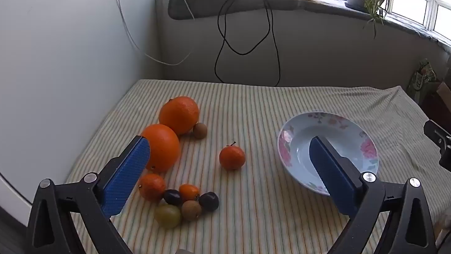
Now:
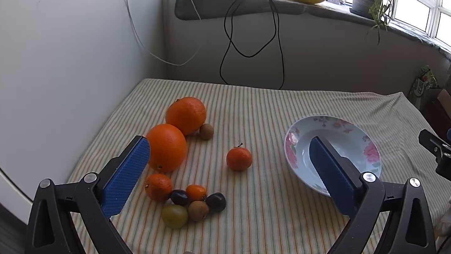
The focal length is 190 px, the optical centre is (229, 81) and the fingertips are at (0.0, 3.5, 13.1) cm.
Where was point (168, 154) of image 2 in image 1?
[161, 154]
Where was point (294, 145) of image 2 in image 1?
[288, 143]
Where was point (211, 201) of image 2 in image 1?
[204, 200]
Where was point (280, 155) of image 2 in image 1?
[274, 154]
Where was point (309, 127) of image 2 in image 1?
[303, 124]
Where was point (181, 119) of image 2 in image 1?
[174, 119]
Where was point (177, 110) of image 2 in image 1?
[169, 110]
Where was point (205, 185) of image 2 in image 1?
[199, 184]
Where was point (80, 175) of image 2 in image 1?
[77, 177]
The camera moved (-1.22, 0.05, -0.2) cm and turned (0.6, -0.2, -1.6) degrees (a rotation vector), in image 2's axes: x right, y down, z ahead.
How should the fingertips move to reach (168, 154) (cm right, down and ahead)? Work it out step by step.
Match in image 1: (161, 154)
Lens distortion: too large to triangulate
Depth by eye ≈ 22.4 cm
Right of the camera ≈ -8.0 cm
Down from the camera ≈ 9.5 cm
Offset = (right, down, depth) - fingertips = (-8.0, 9.5, 22.4) - (0.0, 3.5, 13.1) = (-8.0, 6.0, 9.3) cm
Between the fingers? no
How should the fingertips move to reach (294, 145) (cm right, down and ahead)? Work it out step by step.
Match in image 1: (288, 143)
Lens distortion: small
Corrected for the turn = (288, 143) rotated by (-0.6, 0.2, 1.6) degrees = (287, 147)
Disparity in x = 287 - 294 = -7 px, too small to triangulate
Depth by eye ≈ 27.0 cm
Right of the camera ≈ 10.1 cm
Down from the camera ≈ 10.0 cm
Offset = (right, down, depth) - fingertips = (10.1, 10.0, 27.0) - (0.0, 3.5, 13.1) = (10.1, 6.5, 13.9) cm
Between the fingers? no
